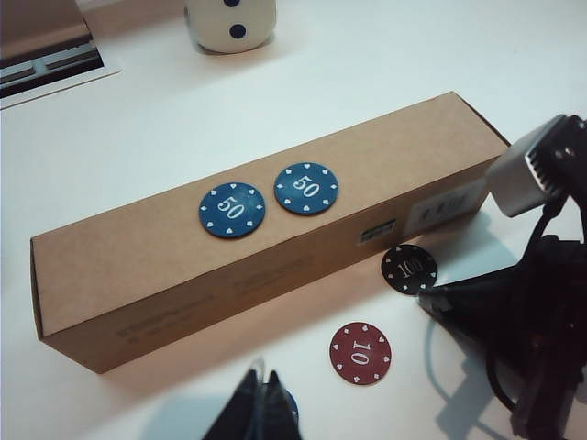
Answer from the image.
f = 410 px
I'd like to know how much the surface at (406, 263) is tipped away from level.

Roughly 0°

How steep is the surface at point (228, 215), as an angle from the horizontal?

Roughly 1°

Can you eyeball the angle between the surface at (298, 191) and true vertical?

Roughly 89°

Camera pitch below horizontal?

Roughly 58°

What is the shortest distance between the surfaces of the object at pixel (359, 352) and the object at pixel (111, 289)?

Roughly 35 mm

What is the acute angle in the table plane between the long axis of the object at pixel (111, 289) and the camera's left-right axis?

Roughly 24°

